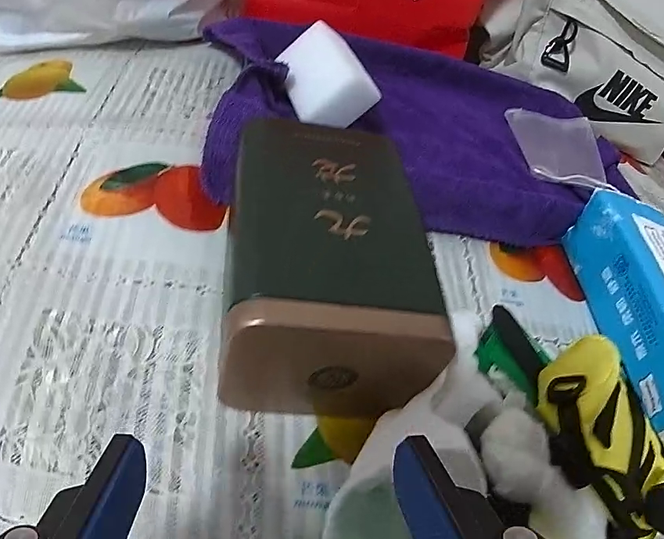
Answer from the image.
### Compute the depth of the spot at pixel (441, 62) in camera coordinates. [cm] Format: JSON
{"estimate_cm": 42.4}

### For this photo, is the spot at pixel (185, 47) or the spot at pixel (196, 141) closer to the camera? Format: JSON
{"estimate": "spot at pixel (196, 141)"}

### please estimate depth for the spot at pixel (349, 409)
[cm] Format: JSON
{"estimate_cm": 19.1}

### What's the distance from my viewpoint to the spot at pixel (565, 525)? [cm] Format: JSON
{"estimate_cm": 15.4}

